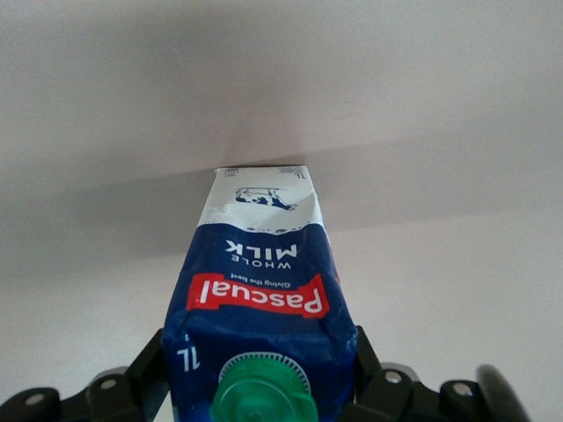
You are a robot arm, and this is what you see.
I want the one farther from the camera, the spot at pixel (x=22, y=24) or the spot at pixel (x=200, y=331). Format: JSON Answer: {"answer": "spot at pixel (x=22, y=24)"}
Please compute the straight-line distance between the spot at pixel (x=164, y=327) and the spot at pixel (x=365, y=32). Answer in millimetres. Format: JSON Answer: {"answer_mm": 213}
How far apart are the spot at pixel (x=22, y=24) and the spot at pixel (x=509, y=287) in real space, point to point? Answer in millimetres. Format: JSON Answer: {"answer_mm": 477}
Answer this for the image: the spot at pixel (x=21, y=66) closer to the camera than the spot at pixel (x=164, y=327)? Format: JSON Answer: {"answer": false}
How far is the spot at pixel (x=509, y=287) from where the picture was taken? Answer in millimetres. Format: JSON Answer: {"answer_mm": 363}
